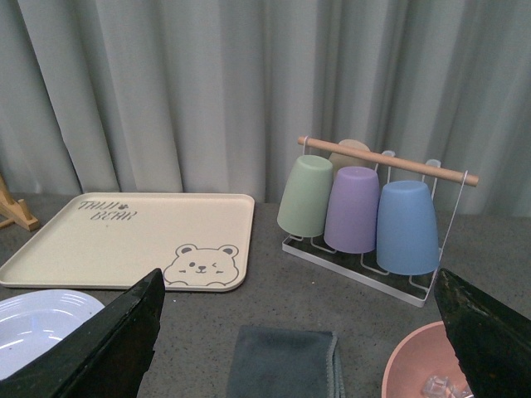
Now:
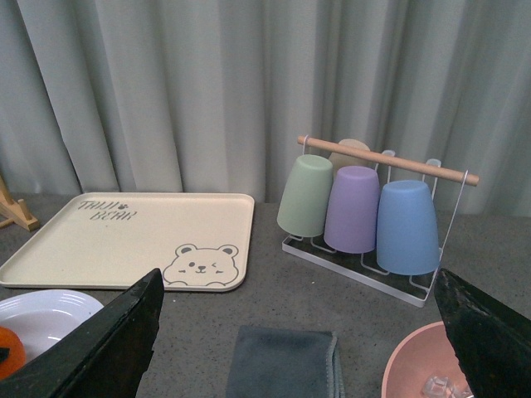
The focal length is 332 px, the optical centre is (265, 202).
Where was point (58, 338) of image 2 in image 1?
[59, 338]
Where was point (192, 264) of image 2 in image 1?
[192, 264]
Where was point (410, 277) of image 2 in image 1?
[409, 277]
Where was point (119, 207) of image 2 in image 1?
[120, 207]
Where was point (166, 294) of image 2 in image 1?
[167, 294]
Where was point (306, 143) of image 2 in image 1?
[306, 144]
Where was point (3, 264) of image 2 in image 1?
[4, 263]
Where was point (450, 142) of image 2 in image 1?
[450, 142]
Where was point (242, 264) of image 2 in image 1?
[242, 264]
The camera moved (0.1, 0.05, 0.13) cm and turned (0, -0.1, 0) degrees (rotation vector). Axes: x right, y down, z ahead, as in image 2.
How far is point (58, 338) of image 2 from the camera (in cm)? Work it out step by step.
Same point in image 1: (59, 338)
Lens distortion: small
With the camera's turn undone = (59, 338) rotated by (0, 0.1, 0) degrees = (60, 338)
Parallax in x = 60 - 58 = 2 px, too small to triangulate
Depth: about 41.2 cm
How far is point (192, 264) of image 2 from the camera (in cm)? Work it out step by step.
Same point in image 1: (192, 264)
Lens distortion: small
With the camera's turn undone = (192, 264) rotated by (0, 0.1, 0) degrees = (193, 264)
Parallax in x = 193 - 192 = 1 px, too small to triangulate
Depth: about 52.3 cm
